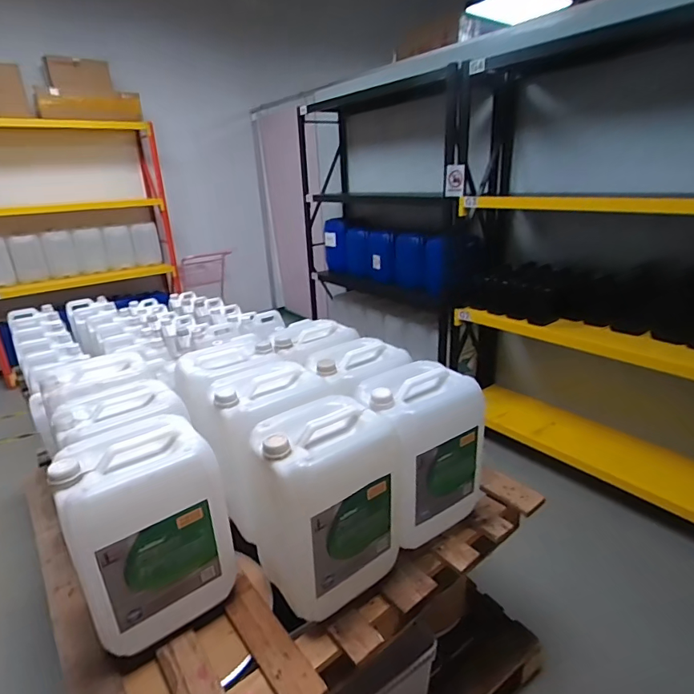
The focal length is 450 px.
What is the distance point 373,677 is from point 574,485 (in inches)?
66.55

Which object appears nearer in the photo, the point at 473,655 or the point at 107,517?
the point at 107,517

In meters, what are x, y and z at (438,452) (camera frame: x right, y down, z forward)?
(0.212, 0.244, 1.037)

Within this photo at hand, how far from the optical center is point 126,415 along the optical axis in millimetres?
1051

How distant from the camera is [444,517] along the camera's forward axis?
1.145 meters

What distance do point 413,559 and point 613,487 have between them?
165.9cm

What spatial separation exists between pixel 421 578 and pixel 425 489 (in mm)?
207

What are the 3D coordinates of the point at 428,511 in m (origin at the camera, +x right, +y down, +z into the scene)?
(0.194, 0.392, 1.068)

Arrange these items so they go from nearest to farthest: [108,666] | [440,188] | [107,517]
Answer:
1. [107,517]
2. [108,666]
3. [440,188]

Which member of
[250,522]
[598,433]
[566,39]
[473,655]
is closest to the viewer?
[250,522]

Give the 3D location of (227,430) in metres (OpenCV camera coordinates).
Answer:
(-0.274, 0.193, 1.034)

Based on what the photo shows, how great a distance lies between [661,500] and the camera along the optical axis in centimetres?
205.3

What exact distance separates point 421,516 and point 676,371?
4.813ft

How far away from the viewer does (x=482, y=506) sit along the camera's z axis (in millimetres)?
1291

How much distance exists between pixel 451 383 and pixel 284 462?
479mm

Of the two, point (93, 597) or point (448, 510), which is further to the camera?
point (448, 510)

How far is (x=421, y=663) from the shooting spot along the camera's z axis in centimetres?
122.5

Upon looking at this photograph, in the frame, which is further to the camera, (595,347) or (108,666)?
(595,347)

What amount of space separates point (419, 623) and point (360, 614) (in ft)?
1.233

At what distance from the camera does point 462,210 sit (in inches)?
100.09

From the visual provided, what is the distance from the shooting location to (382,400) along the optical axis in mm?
1029

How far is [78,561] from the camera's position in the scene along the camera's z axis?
766 mm

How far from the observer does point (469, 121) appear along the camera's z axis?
7.871 ft
